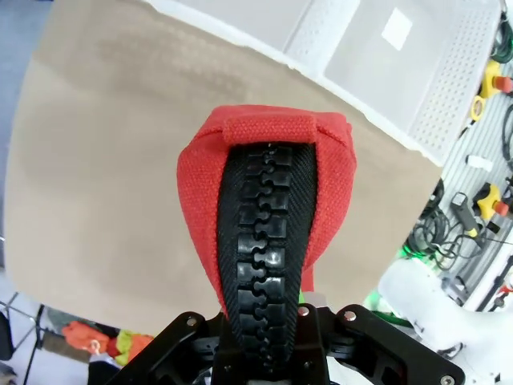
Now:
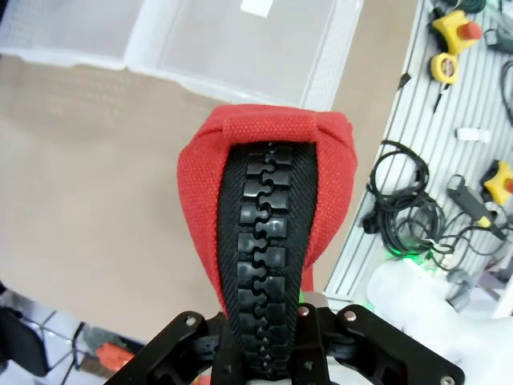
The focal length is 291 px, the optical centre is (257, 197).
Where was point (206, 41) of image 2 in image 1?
[351, 56]
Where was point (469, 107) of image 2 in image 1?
[480, 138]
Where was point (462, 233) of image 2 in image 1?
[456, 240]
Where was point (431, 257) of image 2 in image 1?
[434, 259]
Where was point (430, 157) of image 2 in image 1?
[445, 177]
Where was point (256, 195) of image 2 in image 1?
moved
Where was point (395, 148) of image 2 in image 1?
hidden
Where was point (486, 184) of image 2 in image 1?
[478, 202]
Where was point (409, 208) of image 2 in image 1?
[426, 217]
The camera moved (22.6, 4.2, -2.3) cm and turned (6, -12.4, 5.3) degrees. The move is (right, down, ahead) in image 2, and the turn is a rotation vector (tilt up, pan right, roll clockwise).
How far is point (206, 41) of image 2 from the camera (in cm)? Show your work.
In image 1: (351, 56)
Lens distortion: too large to triangulate
Depth by eye ≈ 31.8 cm
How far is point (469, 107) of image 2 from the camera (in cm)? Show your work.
In image 1: (480, 138)
Lens distortion: too large to triangulate
Depth by eye ≈ 50.5 cm
